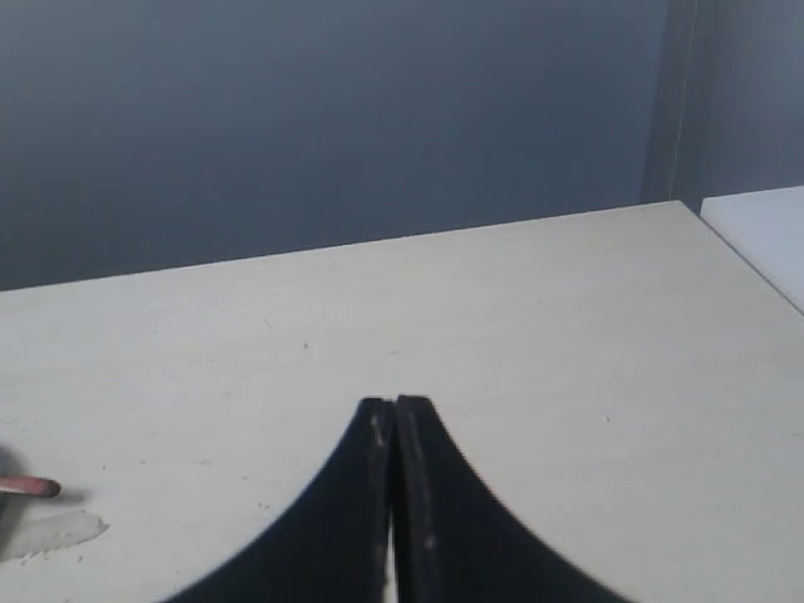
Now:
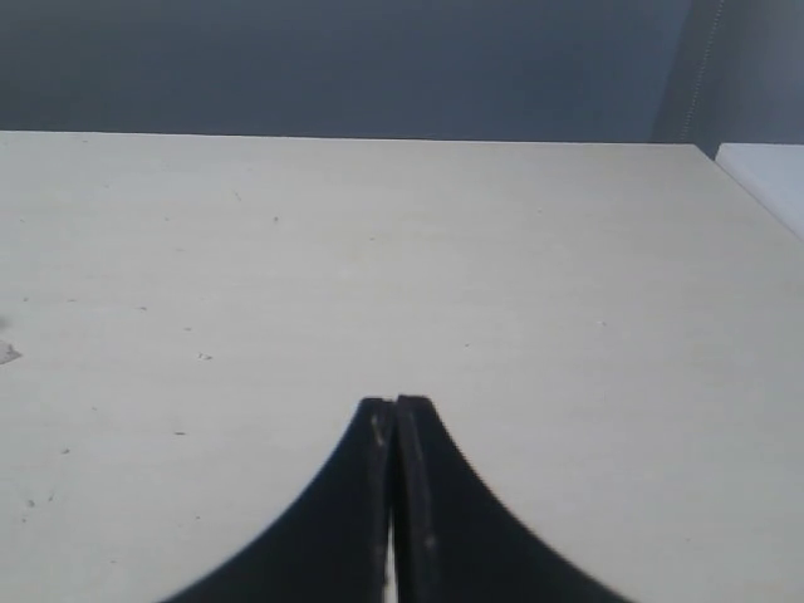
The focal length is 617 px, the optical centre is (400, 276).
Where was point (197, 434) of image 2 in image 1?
hidden
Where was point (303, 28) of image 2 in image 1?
[304, 140]
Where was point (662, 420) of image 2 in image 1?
[668, 514]
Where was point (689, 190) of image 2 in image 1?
[676, 256]
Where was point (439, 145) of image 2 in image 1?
[441, 239]
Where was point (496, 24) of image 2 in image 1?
[479, 108]
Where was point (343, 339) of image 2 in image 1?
hidden
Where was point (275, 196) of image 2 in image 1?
[302, 320]
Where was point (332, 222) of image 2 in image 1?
[355, 342]
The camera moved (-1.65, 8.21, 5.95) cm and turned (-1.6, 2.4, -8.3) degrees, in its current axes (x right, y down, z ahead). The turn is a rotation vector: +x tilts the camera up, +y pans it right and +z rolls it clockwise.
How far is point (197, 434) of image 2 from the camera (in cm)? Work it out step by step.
In image 1: hidden, so can't triangulate
Depth ~ 33.3 cm
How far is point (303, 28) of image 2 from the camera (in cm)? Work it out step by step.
In image 1: (304, 140)
Lens distortion: small
Corrected for the turn = (304, 140) rotated by (1.6, -2.4, 8.3) degrees = (299, 106)
Shift in y = 106 - 28 = 78 px
Pixels from centre = 106 - 276 = -170 px
Depth = (focal length * move down - pixels from centre * move ahead) / shift = (617 * 8.21 - (-170) * 5.95) / 78 = (5065.57 - (-1011.5)) / 78 = 6077.07 / 78 = 77.9 cm
